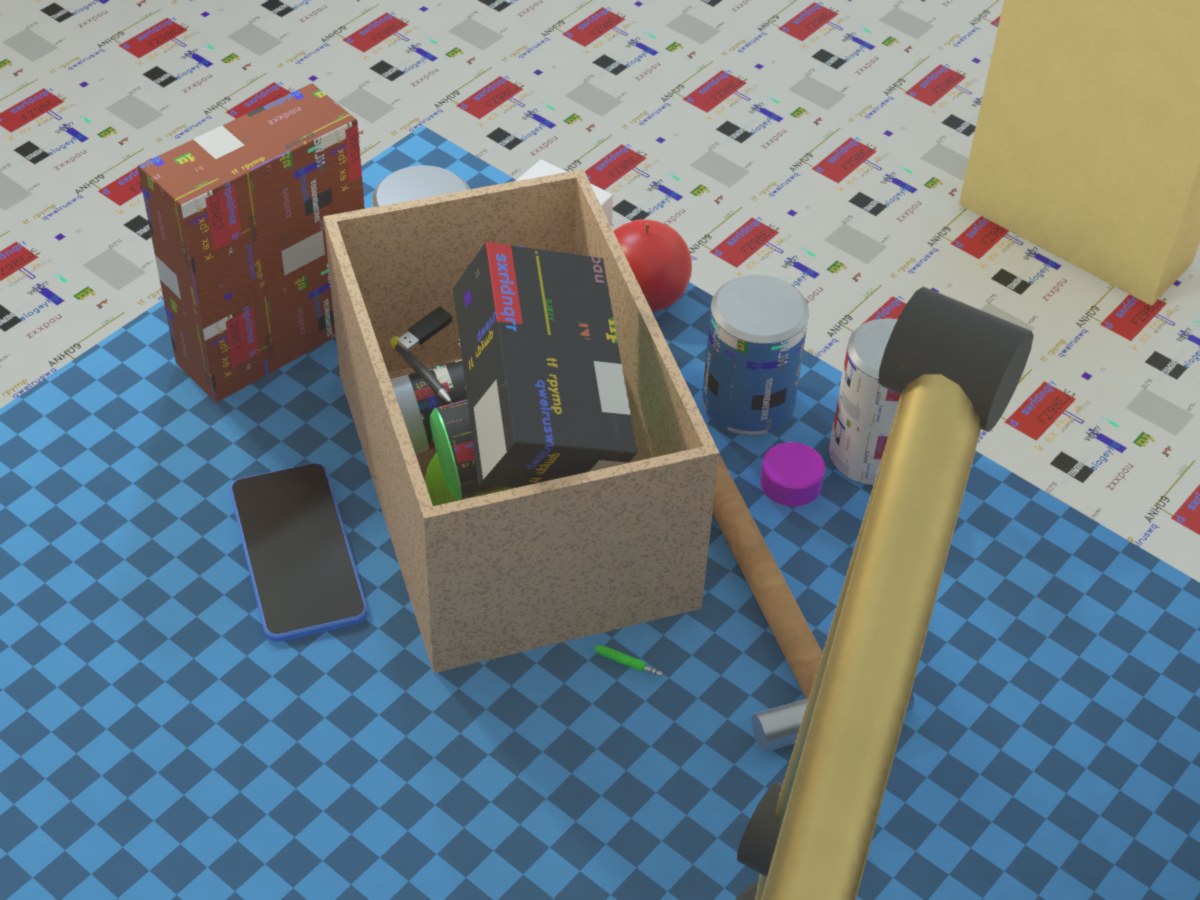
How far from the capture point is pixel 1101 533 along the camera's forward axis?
1439 mm

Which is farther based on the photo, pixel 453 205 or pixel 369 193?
pixel 369 193

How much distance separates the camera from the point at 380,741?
51.07 inches

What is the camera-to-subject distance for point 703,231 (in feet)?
9.662

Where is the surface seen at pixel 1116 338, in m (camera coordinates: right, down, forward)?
(0.763, -0.165, 2.814)

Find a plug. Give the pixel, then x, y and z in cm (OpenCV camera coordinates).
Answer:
[626,660], at (1.9, 14.8, 134.0)

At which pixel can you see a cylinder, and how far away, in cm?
(792, 474), 143.9 cm

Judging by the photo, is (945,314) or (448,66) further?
(448,66)

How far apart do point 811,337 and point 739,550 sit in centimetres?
143.9

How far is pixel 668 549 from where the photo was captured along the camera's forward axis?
4.315 ft

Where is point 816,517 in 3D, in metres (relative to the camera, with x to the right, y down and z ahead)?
(0.164, 0.051, 1.441)

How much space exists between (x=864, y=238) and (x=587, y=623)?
1709mm

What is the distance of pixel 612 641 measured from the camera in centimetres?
135.9

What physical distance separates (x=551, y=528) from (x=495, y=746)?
0.160m

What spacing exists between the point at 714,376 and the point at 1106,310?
1.549m

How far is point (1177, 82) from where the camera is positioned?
260.1 cm

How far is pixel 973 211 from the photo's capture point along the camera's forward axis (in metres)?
2.988

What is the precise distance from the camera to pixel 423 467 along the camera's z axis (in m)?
1.459

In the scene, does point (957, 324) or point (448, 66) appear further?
point (448, 66)
